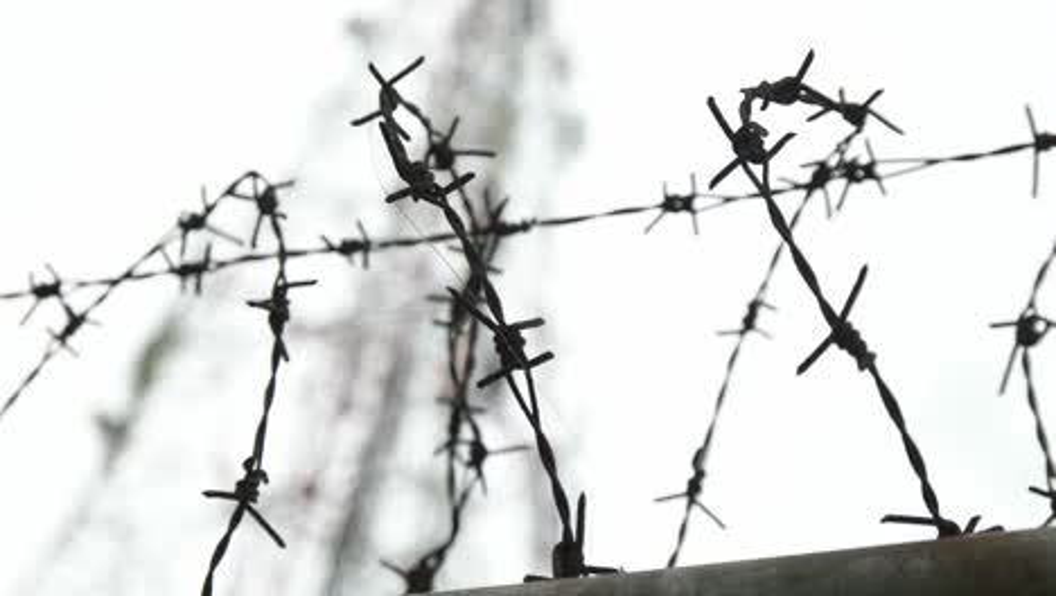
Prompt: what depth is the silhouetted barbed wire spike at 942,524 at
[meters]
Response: approximately 0.488 meters

